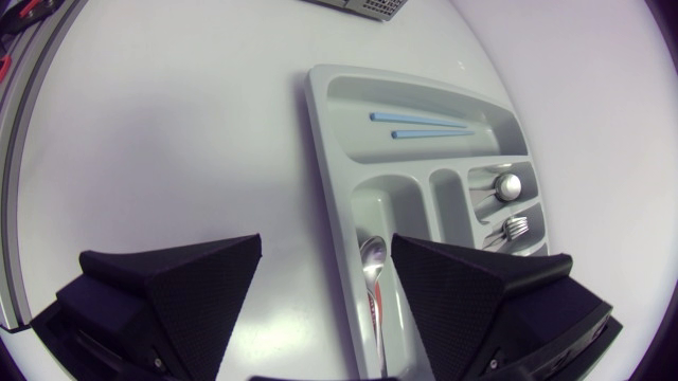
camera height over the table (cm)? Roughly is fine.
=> 16cm
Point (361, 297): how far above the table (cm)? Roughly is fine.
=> 3cm
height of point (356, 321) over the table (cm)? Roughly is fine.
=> 3cm
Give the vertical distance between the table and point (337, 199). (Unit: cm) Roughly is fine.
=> 3cm
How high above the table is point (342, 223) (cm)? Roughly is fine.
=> 3cm
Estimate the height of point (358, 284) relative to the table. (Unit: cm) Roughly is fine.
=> 3cm
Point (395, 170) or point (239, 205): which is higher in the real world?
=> Point (395, 170)
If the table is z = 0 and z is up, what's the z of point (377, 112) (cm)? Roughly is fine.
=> 0cm
